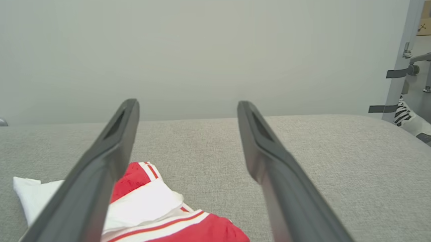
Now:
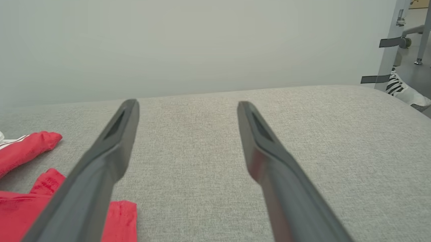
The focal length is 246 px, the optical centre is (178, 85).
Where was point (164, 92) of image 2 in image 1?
[174, 114]
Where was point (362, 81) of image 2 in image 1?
[370, 110]
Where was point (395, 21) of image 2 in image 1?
[401, 53]
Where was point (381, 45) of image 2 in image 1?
[388, 76]
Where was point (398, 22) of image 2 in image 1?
[404, 54]
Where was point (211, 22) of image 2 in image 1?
[222, 49]
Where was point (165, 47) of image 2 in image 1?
[176, 71]
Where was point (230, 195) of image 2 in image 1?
[241, 223]
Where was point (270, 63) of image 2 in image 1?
[279, 90]
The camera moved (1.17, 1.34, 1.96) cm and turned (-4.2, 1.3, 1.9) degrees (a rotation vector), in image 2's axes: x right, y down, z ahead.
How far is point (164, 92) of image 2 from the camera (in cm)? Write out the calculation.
Match in image 1: (174, 114)
Lens distortion: small
Corrected for the turn = (174, 114) rotated by (4.2, -1.3, -1.9) degrees = (169, 96)
Shift in x = 169 − 164 = 5 px, too small to triangulate
Depth by eye ≈ 69.2 cm
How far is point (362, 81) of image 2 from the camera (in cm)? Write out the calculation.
Match in image 1: (370, 110)
Lens distortion: small
Corrected for the turn = (370, 110) rotated by (4.2, -1.3, -1.9) degrees = (361, 85)
Shift in y = 85 − 81 = 4 px, too small to triangulate
Depth by eye ≈ 60.2 cm
